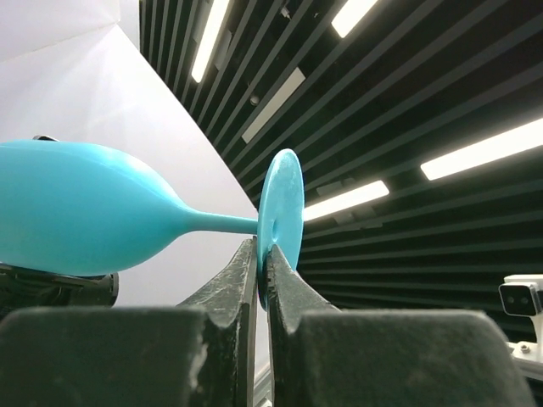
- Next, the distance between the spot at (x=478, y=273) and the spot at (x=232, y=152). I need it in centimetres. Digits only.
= 246.2
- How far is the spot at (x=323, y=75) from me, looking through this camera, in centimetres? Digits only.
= 204.4
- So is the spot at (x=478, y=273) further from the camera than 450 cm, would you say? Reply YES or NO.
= NO.
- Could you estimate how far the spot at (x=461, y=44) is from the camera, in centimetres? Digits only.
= 138.7
